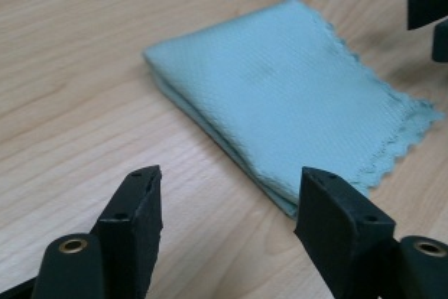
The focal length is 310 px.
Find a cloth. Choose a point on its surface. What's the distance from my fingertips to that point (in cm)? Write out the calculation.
Where the fingertips would meet: at (226, 194), depth ~ 11.4 cm
Cloth: at (296, 87), depth ~ 18.5 cm
Forward = object depth - fingertip depth = 18.5 - 11.4 = 7.1 cm
Right of the fingertips ~ 4.8 cm
Down from the fingertips ~ -5.9 cm
Distance = sqrt(forward**2 + right**2 + down**2) = sqrt(7.1**2 + 4.8**2 + (-5.9)**2) = 10.4 cm
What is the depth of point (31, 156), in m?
0.137
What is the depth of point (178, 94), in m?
0.163
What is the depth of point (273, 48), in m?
0.189
